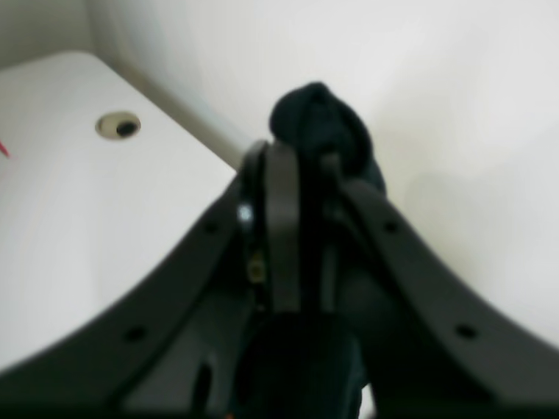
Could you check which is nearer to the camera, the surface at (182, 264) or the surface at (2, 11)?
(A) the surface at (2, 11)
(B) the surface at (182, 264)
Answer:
(B)
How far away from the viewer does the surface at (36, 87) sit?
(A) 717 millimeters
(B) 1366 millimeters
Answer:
(A)
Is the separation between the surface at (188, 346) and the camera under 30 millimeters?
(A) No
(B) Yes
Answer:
(A)
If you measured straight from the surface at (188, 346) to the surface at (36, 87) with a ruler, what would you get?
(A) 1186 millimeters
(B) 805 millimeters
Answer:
(B)
